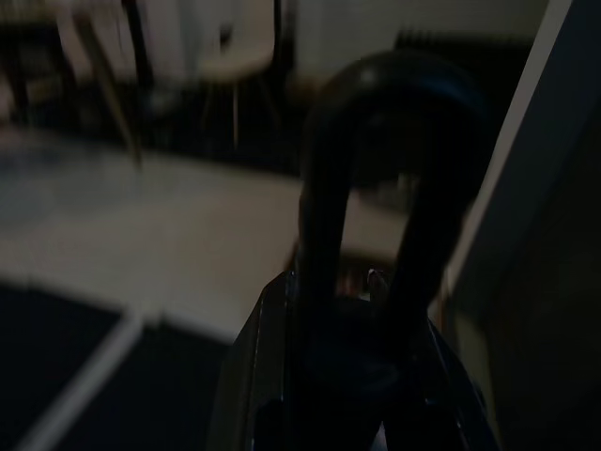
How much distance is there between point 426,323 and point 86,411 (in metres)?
1.13

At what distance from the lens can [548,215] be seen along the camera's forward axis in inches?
36.40

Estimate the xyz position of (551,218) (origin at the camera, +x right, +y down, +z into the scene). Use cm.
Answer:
(59.1, -1.4, 91.5)

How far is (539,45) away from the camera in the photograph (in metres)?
0.85

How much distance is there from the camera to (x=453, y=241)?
2.63 inches

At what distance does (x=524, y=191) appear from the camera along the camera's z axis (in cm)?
95.8

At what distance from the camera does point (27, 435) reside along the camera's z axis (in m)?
0.90

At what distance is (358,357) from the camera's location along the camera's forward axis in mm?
70

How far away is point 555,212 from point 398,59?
1.01 m

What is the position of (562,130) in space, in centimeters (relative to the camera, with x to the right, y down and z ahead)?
(58.6, -21.4, 87.0)

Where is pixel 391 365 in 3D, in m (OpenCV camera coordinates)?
(0.016, 0.026, 0.071)

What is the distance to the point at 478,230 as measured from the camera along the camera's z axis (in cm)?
105.2

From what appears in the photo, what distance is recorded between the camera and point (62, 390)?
0.98 metres

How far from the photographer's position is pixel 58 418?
932 mm
